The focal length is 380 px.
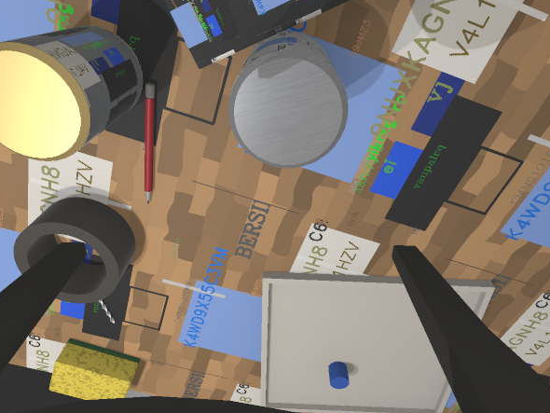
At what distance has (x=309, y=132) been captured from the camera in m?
0.24

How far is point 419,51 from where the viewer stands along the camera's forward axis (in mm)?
313

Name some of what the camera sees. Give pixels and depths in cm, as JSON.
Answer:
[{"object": "cap", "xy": [338, 375], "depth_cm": 48.7}, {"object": "can", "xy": [288, 102], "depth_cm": 22.7}, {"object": "tray", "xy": [355, 337], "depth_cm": 48.2}, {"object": "pen", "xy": [149, 139], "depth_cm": 35.0}, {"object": "sponge", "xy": [92, 372], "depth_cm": 47.7}]

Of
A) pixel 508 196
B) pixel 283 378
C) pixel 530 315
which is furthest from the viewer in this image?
pixel 283 378

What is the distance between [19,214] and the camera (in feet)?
1.33

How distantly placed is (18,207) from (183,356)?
273mm

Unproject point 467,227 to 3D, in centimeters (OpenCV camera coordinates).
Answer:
(20.2, 2.2, 39.8)

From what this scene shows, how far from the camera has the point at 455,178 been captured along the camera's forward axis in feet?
1.21

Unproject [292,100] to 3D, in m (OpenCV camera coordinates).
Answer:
(0.010, -0.063, 0.227)

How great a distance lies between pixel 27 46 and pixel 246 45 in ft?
0.47

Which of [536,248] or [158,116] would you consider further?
[536,248]

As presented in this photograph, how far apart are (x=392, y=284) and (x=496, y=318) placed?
0.494 feet

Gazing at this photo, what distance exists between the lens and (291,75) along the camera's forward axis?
219mm

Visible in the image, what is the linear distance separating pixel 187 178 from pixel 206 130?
5.4 centimetres

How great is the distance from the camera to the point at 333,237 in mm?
409

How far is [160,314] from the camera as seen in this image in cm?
47.4

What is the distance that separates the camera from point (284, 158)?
24.6cm

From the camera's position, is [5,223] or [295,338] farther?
[295,338]
